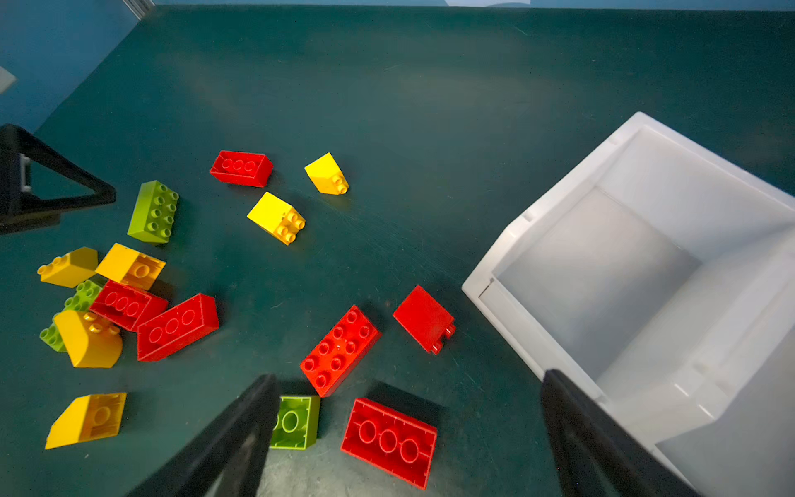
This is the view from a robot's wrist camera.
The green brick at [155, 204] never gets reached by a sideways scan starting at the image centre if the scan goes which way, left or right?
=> right
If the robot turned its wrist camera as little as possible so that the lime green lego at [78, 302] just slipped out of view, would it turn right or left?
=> right
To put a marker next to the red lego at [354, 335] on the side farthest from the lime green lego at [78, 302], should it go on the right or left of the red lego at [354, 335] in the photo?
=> right
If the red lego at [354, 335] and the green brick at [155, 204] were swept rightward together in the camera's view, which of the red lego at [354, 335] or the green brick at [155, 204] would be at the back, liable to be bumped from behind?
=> the green brick
